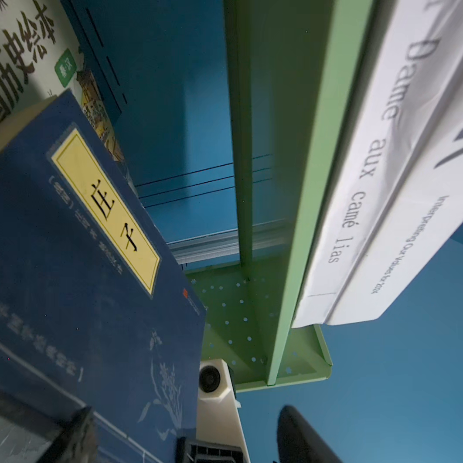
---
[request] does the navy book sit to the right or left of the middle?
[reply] Left
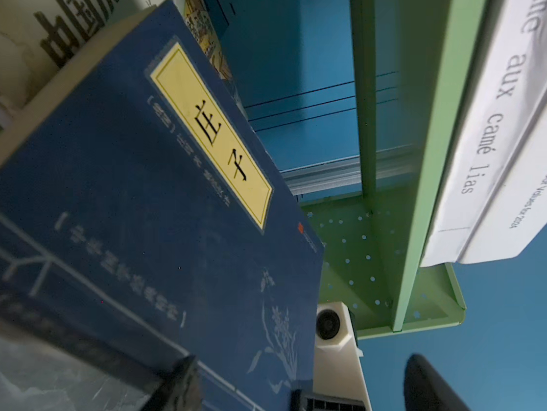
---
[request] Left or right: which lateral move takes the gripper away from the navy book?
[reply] Right
